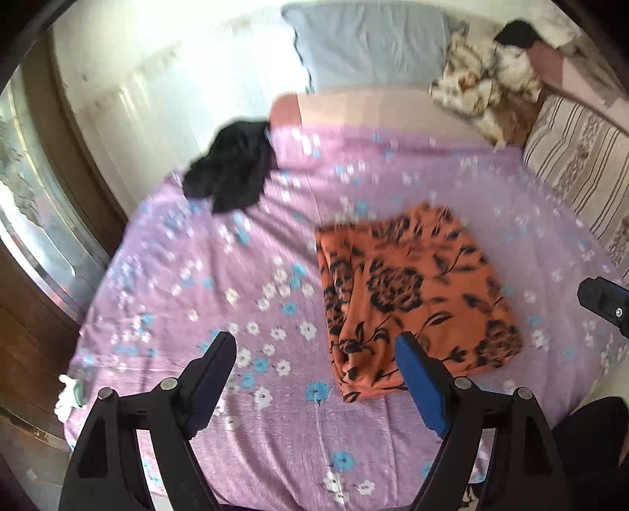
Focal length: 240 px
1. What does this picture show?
A gripper reaches over a bed with a purple flowered sheet, where a folded orange cloth with black flowers lies among pillows and other crumpled fabrics.
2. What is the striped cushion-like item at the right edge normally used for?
Resting the head or back
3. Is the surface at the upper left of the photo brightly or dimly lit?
It is brightly lit, with a pale glare on it.
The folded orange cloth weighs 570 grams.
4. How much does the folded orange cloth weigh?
The folded orange cloth weighs 570 grams.
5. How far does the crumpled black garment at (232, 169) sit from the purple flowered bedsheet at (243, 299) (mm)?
375 millimeters.
